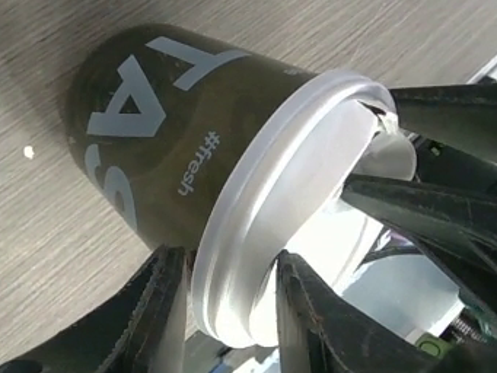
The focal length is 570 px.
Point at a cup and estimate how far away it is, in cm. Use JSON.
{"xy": [222, 147], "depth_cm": 15.1}
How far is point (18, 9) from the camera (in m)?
0.177
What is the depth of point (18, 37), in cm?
18.1
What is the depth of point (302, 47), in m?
0.288
